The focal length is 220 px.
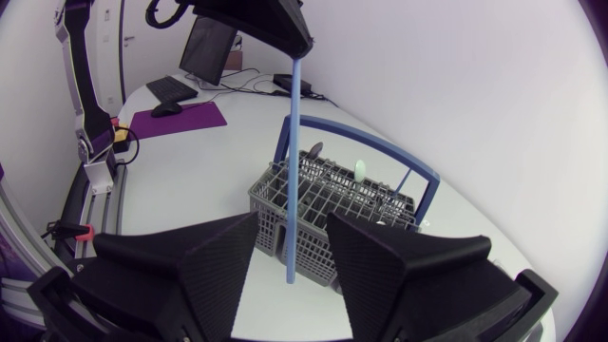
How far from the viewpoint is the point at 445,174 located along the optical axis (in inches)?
24.37

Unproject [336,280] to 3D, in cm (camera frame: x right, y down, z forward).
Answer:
(6.2, 18.1, 28.5)

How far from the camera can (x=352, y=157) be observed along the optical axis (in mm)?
640

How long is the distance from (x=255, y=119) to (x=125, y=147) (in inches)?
17.91

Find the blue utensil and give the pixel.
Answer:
[292,171]

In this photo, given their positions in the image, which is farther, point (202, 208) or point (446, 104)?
point (446, 104)

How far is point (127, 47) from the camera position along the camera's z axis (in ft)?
5.67

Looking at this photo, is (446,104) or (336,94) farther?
(336,94)

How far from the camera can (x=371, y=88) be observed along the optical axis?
838 millimetres

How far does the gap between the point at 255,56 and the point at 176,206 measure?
1797 millimetres

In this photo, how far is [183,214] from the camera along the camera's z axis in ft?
1.19

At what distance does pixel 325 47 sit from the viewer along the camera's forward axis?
1.02 m

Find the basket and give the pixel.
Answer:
(332, 209)

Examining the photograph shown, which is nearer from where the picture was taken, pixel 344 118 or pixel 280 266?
pixel 280 266

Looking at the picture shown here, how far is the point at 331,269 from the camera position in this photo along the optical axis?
259mm

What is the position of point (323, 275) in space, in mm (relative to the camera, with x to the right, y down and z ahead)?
(40, 163, 275)

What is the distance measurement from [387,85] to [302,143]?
435 millimetres

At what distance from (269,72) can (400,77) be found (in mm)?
1171

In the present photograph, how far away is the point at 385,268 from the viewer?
0.06m
